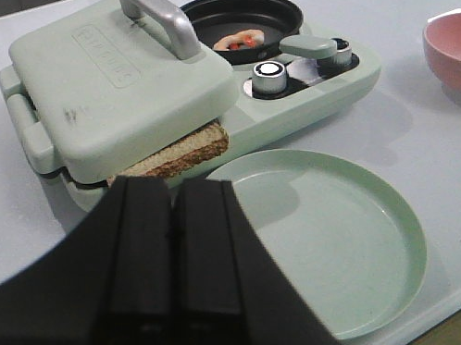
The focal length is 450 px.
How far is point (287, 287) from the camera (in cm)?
7.7
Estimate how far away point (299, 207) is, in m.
0.40
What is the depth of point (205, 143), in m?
0.38
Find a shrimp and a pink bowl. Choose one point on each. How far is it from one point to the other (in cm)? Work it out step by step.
Shrimp: pixel (253, 37), depth ~ 53.5 cm
Pink bowl: pixel (446, 35), depth ~ 55.4 cm
Gap across the image ~ 23.6 cm
Depth gap = 55.4 - 53.5 = 1.9 cm
Distance = sqrt(gap across the image**2 + depth gap**2) = sqrt(23.6**2 + 1.9**2) = 23.7 cm
